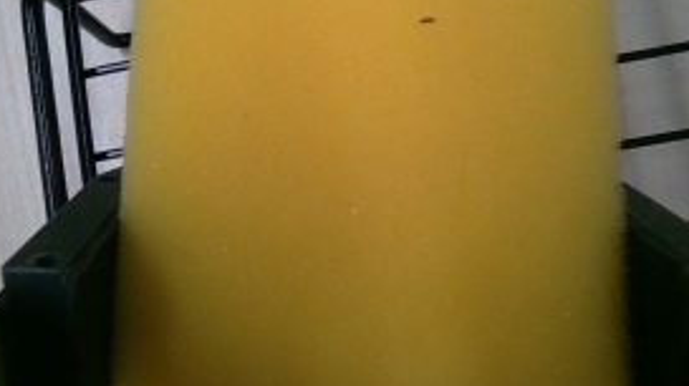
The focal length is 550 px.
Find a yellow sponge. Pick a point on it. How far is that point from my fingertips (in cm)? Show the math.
Where the fingertips would meet: pixel (340, 185), depth ≈ 11.2 cm
Yellow sponge: pixel (369, 167), depth ≈ 6.4 cm
Forward = object depth - fingertip depth = 6.4 - 11.2 = -4.8 cm
Right of the fingertips ≈ 0.0 cm
Down from the fingertips ≈ -0.5 cm
Total distance = √(forward² + right² + down²) = √((-4.8)² + 0.0² + (-0.5)²) = 4.8 cm
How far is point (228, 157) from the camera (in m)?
0.065
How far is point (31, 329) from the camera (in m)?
0.059
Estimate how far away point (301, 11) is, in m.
0.066
